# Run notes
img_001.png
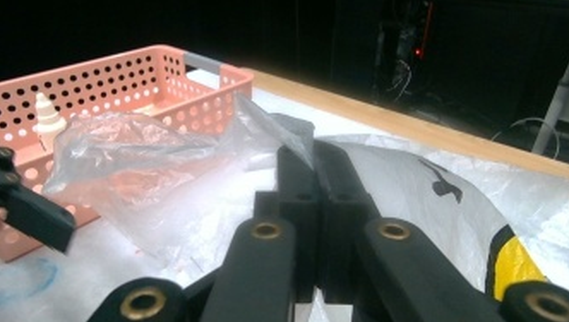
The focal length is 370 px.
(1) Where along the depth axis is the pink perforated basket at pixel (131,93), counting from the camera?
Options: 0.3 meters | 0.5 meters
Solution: 0.5 meters
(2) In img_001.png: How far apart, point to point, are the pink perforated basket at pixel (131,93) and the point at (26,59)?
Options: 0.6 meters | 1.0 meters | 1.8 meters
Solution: 0.6 meters
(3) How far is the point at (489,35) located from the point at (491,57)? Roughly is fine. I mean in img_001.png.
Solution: 0.1 meters
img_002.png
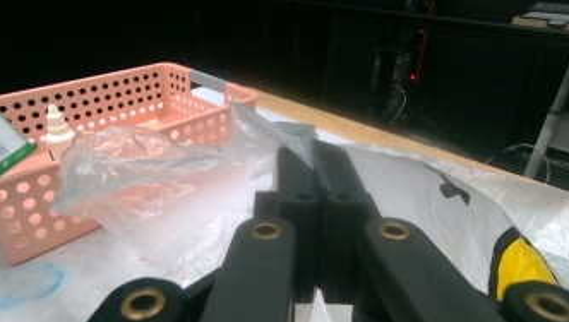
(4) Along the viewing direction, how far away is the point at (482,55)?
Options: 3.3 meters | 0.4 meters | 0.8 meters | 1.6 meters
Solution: 1.6 meters
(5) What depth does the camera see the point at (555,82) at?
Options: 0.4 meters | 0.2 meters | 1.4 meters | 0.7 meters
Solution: 1.4 meters
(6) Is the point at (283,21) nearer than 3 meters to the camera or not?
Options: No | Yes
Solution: Yes
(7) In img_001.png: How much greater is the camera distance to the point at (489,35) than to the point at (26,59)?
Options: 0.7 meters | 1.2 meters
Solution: 0.7 meters
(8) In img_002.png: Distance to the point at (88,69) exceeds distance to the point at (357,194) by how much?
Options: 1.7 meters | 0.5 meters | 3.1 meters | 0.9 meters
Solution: 0.9 meters
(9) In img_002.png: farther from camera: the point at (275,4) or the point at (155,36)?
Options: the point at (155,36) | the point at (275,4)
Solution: the point at (275,4)
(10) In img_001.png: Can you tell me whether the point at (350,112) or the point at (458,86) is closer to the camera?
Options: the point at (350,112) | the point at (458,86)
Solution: the point at (350,112)
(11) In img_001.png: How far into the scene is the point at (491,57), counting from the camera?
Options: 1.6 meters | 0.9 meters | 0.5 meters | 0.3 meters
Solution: 1.6 meters
